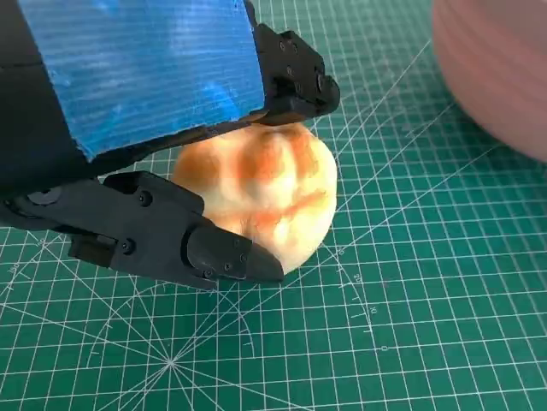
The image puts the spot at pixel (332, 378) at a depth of 14.0cm.
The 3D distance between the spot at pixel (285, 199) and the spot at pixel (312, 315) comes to 5.9cm.
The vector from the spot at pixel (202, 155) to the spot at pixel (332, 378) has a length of 10.6cm.
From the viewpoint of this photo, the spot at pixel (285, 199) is 12.9cm away.
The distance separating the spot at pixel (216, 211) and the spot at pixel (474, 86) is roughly 14.2cm.
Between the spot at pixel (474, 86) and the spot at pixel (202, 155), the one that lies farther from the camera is the spot at pixel (474, 86).
